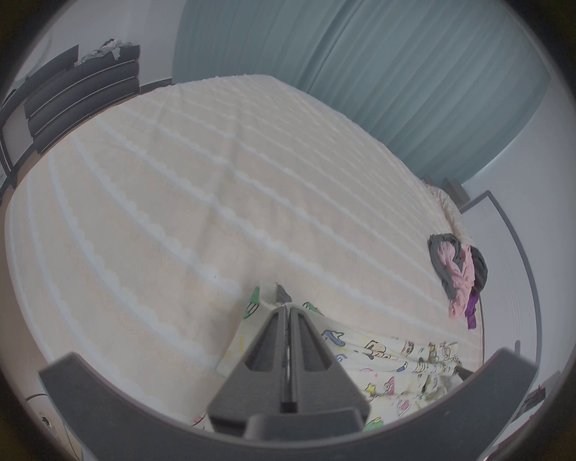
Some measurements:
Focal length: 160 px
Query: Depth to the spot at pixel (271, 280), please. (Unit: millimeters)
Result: 184 mm
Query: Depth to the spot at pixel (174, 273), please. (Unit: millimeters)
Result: 142 mm
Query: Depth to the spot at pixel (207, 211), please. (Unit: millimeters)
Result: 192 mm
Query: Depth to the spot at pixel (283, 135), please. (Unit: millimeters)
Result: 369 mm
